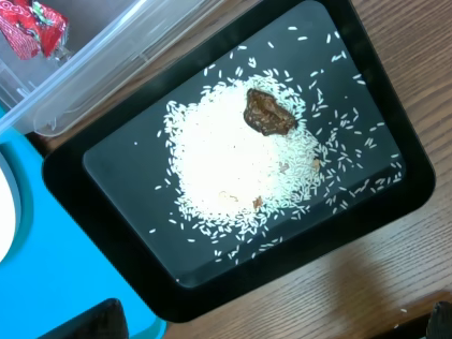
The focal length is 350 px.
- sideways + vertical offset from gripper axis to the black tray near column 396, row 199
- Right by 0.103 m, then down by 0.059 m.
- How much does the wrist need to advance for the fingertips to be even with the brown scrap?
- 0.213 m.
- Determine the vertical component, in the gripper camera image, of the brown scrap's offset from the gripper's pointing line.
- Up by 0.013 m.
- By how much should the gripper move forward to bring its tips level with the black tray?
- 0.198 m.
